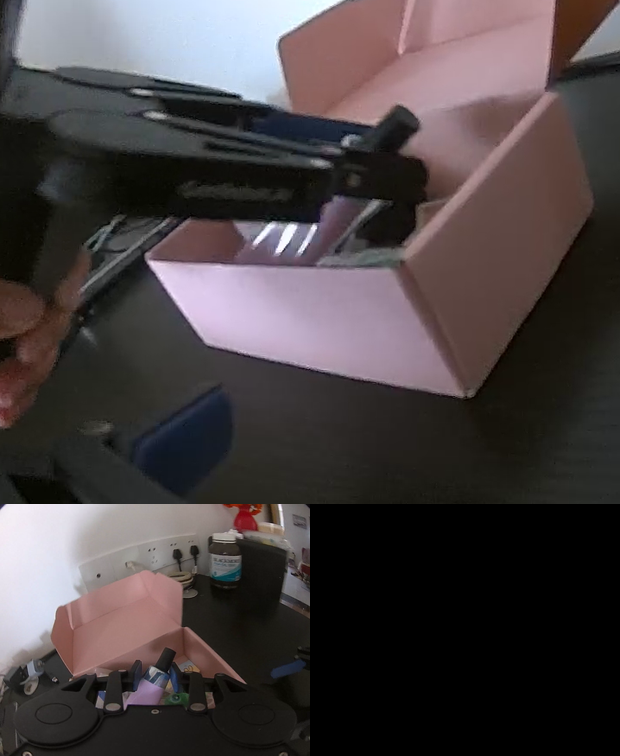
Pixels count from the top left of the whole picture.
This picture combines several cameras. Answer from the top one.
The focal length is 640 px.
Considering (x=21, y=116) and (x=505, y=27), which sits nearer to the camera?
(x=21, y=116)

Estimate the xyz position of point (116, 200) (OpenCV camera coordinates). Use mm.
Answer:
(-53, -14, 168)

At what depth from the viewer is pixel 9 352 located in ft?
0.688

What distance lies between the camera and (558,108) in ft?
0.763

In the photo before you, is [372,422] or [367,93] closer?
[372,422]

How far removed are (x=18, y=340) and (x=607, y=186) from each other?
25.8 cm

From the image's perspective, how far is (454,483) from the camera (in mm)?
177

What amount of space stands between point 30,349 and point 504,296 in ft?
0.546

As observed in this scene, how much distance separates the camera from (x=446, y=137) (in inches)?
11.45

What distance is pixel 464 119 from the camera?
278 mm

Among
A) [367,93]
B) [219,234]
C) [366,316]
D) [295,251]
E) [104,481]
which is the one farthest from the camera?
[367,93]

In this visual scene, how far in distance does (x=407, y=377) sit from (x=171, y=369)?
0.159 metres

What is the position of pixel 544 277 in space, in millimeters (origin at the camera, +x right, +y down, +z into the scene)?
(87, 10, 229)

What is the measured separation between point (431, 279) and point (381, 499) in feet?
0.229

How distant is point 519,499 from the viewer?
0.160 metres

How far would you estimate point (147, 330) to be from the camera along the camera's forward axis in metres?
0.397

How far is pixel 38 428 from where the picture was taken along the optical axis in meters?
0.357

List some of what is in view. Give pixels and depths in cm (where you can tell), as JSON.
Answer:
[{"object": "pink box", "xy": [344, 323], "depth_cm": 22.2}, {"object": "lilac tube", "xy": [337, 218]}]
